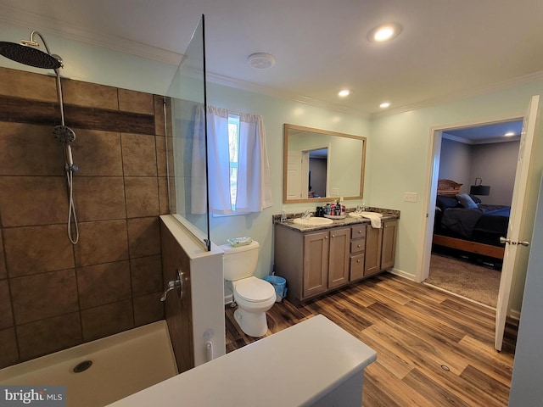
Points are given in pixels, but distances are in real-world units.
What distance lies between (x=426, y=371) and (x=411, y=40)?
2387mm

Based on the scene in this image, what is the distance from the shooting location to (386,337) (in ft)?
6.48

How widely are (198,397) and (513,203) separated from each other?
2.59 metres

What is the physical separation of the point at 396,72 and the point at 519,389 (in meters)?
2.36

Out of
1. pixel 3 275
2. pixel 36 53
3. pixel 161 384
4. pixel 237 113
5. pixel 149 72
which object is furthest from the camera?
pixel 237 113

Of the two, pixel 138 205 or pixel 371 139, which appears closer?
pixel 138 205

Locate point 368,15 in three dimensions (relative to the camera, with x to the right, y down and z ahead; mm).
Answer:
(595, -1151, 1382)

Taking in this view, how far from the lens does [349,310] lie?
238 centimetres

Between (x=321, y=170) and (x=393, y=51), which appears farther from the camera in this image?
(x=321, y=170)

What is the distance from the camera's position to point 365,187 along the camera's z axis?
3.49m

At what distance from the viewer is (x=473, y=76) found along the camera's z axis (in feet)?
7.04

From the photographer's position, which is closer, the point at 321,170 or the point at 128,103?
the point at 128,103

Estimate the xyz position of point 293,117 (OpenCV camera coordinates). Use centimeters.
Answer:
(26, -104, 271)

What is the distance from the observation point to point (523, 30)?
1.47 meters

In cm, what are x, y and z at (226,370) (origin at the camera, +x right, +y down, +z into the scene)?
(-11, 39, 53)

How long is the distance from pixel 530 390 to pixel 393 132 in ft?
9.43

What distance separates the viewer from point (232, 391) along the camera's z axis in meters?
0.47

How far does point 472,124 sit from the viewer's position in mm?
2484

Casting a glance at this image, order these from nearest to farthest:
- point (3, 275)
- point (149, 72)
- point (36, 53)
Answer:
point (36, 53) < point (3, 275) < point (149, 72)

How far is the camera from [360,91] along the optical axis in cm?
252

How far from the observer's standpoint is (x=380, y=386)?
1.54 meters

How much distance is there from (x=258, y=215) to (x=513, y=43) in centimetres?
249

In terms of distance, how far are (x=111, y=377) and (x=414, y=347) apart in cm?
232
